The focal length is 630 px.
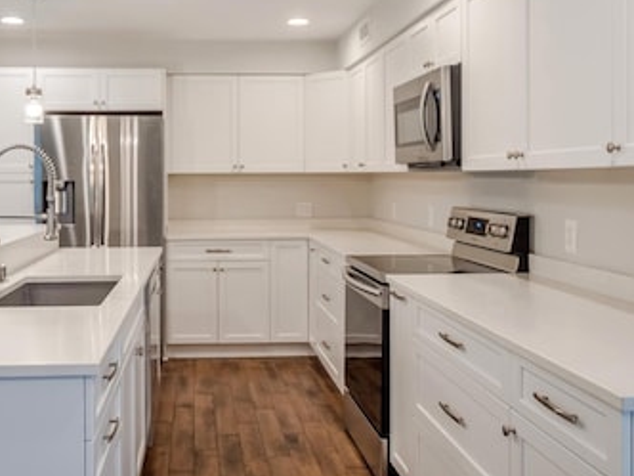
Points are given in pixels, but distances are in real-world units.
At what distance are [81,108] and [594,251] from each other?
11.7ft

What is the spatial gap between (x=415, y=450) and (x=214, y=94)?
3161 millimetres

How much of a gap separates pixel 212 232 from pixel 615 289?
10.1ft

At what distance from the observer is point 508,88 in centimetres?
246

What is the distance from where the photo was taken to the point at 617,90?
1.84m

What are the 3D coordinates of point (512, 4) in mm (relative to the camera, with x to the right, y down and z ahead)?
(713, -870, 2397)

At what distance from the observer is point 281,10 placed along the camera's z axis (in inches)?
164

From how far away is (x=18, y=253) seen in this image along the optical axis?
2.71 metres

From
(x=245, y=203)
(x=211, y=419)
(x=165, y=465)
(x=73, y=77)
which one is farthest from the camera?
(x=245, y=203)

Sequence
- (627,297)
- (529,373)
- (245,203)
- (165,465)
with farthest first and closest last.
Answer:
(245,203)
(165,465)
(627,297)
(529,373)

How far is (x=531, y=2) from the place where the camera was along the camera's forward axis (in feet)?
7.45

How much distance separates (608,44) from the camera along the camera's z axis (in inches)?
73.2

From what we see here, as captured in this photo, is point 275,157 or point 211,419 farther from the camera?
point 275,157

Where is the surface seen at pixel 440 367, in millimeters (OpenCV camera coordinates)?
(405, 435, 2278)

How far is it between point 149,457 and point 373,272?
1391 millimetres

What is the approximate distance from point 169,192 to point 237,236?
893mm

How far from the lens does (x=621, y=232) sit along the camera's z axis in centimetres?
227

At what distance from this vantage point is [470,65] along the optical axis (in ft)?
9.09

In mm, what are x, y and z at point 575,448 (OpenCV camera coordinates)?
(548, 449, 1504)

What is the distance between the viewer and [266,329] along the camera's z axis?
4.72 meters

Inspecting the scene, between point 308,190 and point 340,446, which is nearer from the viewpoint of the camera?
point 340,446

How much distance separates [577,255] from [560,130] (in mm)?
582

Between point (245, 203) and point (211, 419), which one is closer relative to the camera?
point (211, 419)
